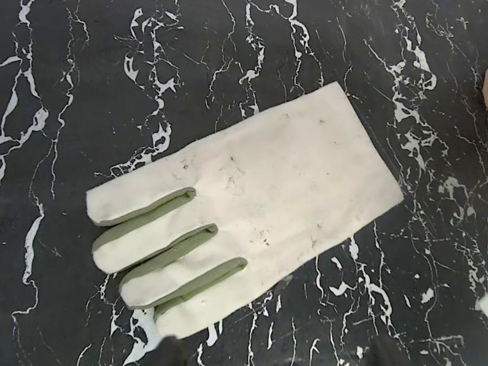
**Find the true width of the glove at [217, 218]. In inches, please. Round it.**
About 5 in, judging by the image.

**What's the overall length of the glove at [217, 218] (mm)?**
I'd say 239 mm.

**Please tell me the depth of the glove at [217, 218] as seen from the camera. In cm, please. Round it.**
That's 30 cm.

